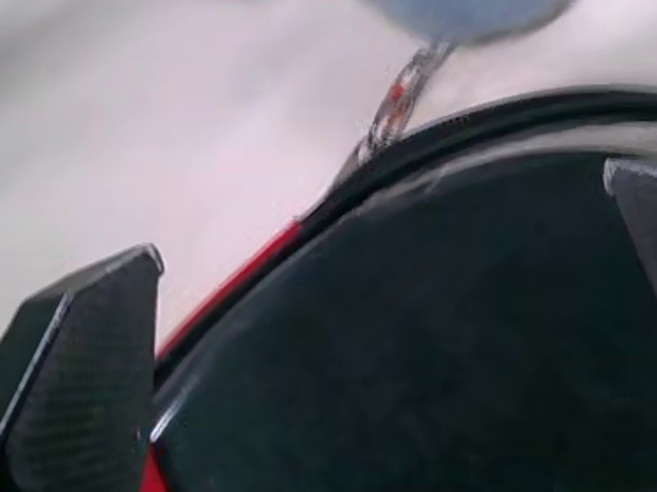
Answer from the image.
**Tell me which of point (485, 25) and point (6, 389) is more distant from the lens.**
point (485, 25)

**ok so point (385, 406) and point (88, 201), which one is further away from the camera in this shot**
point (88, 201)

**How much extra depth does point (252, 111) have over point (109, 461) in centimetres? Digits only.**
13.6

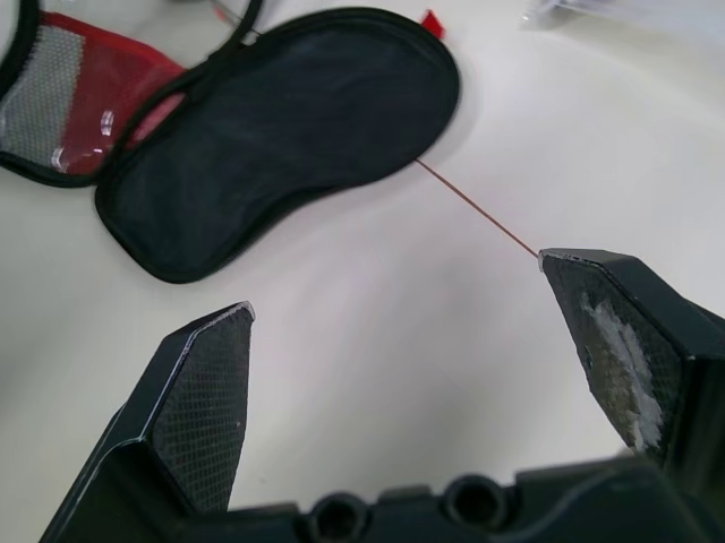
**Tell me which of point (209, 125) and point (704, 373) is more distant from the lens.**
point (209, 125)

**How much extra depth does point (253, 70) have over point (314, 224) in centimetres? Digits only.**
5.1

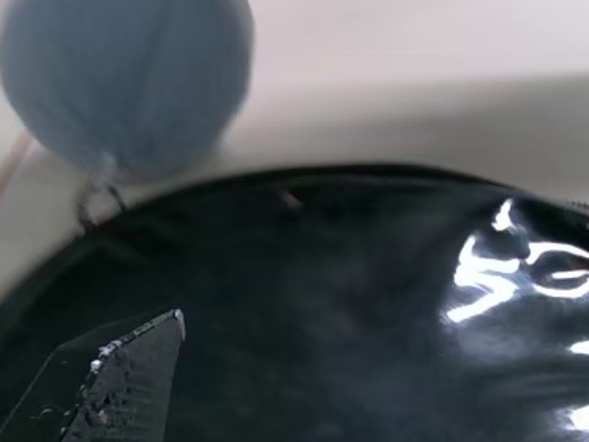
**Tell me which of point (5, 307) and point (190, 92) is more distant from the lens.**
point (190, 92)

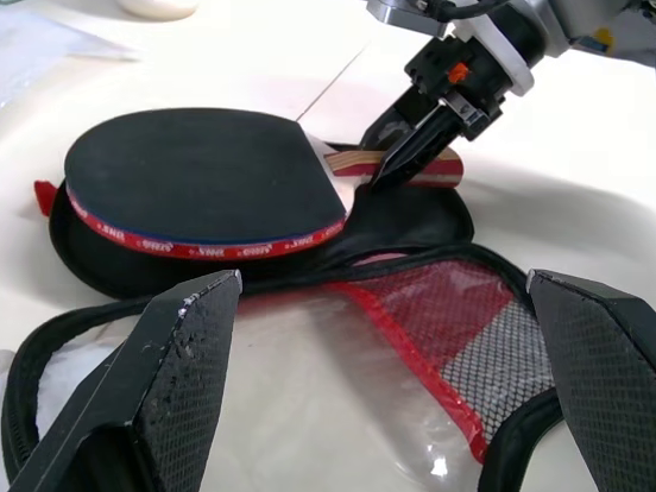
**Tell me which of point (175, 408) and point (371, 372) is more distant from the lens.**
point (371, 372)

